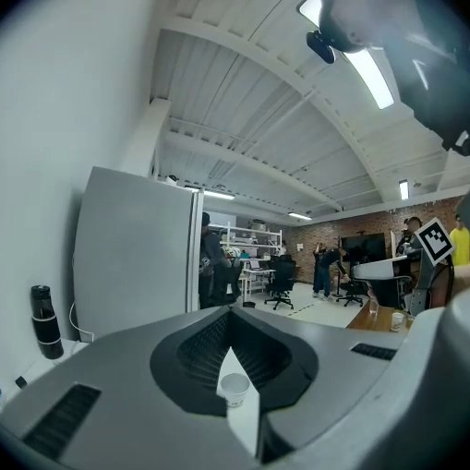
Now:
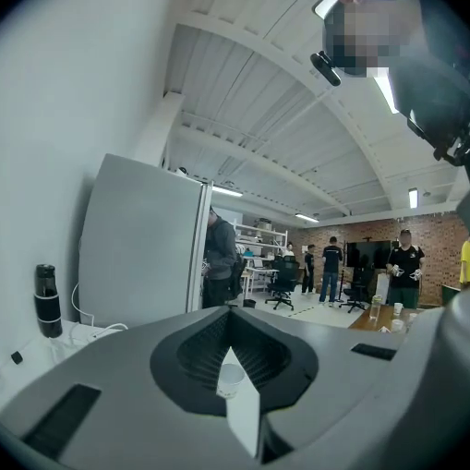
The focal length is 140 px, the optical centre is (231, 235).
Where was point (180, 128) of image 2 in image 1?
[168, 134]
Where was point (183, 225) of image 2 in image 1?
[176, 235]
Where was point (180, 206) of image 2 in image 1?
[172, 216]
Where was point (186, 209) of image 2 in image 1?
[179, 218]
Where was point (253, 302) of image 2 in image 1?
[252, 304]
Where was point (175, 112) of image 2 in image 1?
[163, 118]
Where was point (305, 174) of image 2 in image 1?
[295, 174]
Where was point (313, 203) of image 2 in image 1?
[305, 201]
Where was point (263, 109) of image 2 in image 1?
[250, 111]
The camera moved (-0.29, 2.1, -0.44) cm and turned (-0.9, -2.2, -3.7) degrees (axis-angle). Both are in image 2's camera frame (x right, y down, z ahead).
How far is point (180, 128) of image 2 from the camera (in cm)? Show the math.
In image 1: (168, 134)
Lens distortion: too large to triangulate
Depth by eye ≈ 179.0 cm
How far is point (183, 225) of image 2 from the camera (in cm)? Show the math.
In image 1: (176, 235)
Lens distortion: small
Corrected for the turn = (176, 235) rotated by (0.9, 2.2, 3.7) degrees = (182, 229)
Parallax in y = 229 - 225 = 4 px, too small to triangulate
Depth by eye ≈ 65.6 cm
